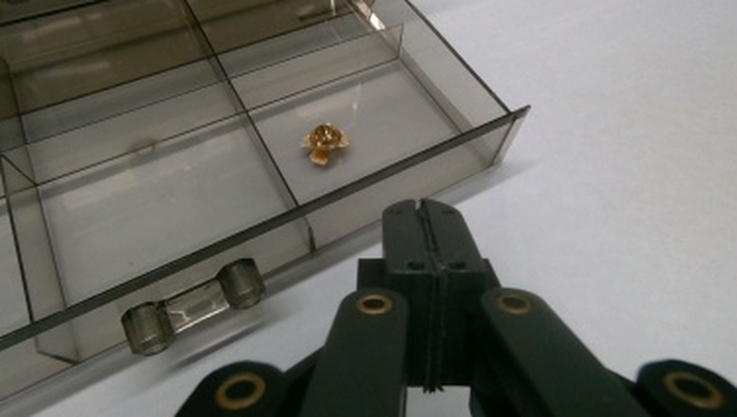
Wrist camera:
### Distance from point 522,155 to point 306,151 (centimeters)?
Around 8.2 cm.

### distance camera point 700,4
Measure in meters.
Around 0.222 m.

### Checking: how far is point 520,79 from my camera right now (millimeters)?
Around 185 mm.

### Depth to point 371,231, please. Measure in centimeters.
Around 14.3 cm.

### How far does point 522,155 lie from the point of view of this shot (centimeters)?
Around 16.3 cm.

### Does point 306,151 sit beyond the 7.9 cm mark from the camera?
Yes.

